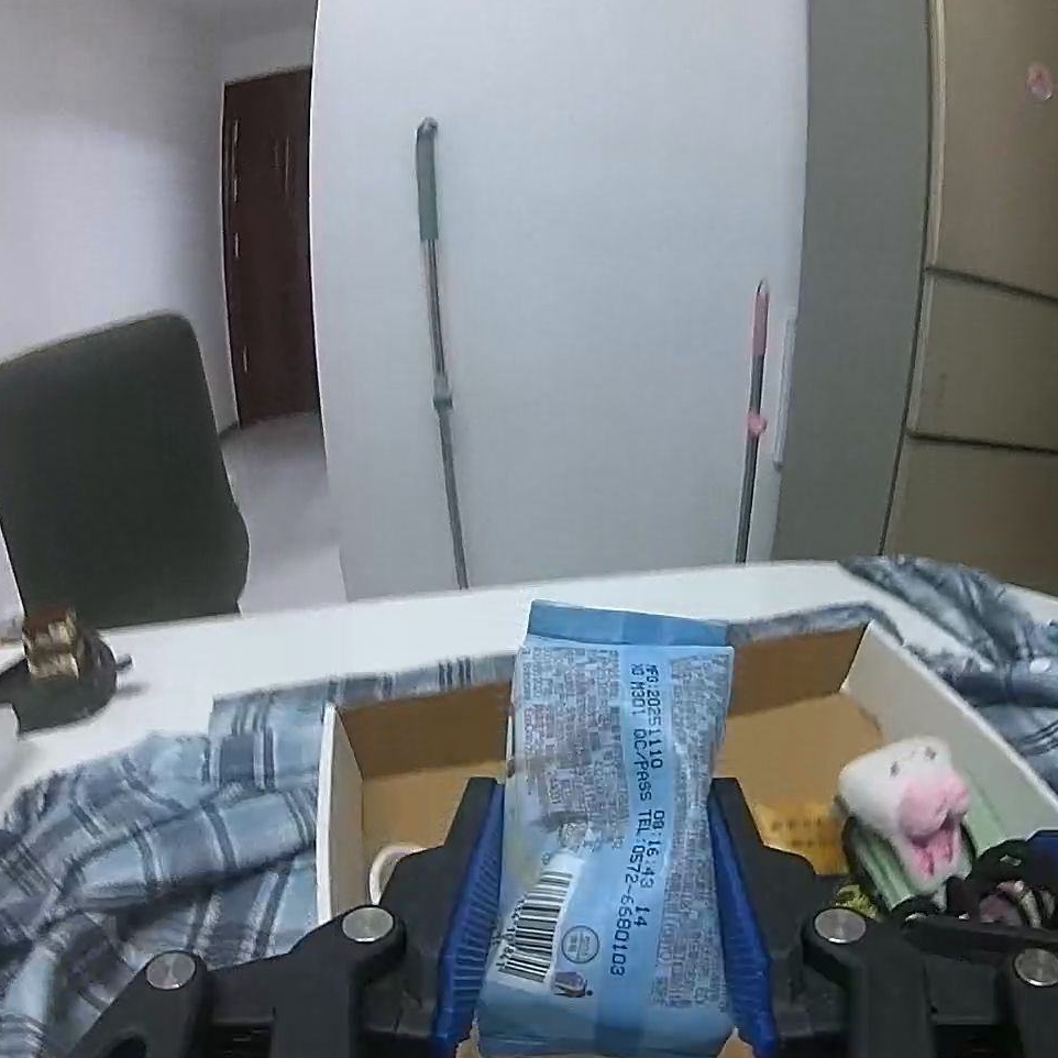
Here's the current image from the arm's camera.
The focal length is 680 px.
Looking at a transparency of this image from the side where it reads correctly, is the shallow cardboard box at pixel x=813, y=702 to the left or right?
Right.

To hold on to the part of the fridge at pixel x=1009, y=299 with a single half-width crop, which side should I cut away, left or right?
Left.

